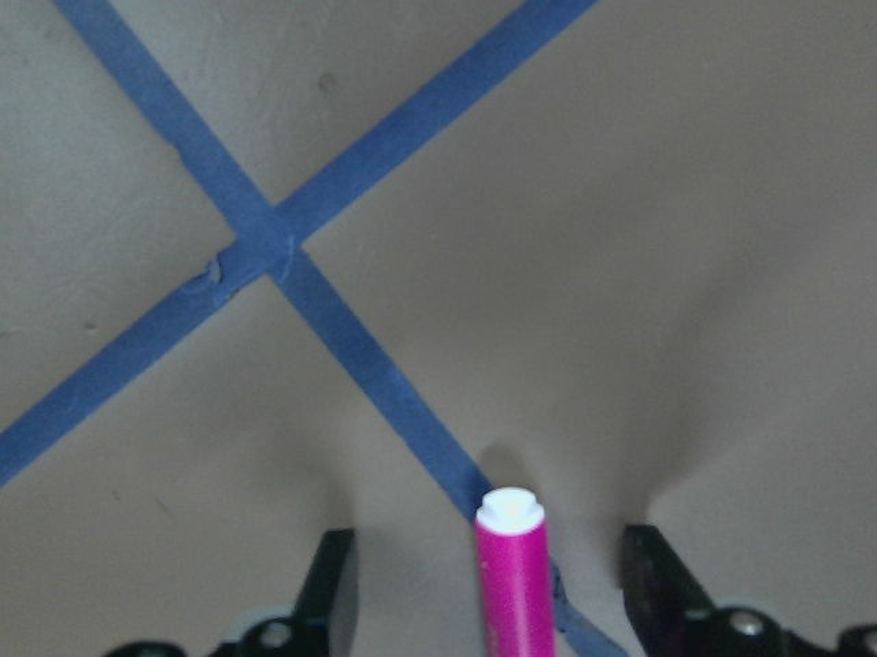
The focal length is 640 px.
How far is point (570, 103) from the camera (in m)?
0.138
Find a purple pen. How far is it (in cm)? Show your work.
Location: (510, 520)
Opposite edges: (481, 576), (548, 570)
Size in the image = √((548 − 481)² + (576 − 570)²) = 67 px
True size ≈ 1.5 cm
Distance from the camera = focal length × true size / size in the image = 640 × 1.5 / 67 = 14.3 cm
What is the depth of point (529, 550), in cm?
13.9
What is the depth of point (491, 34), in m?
0.137
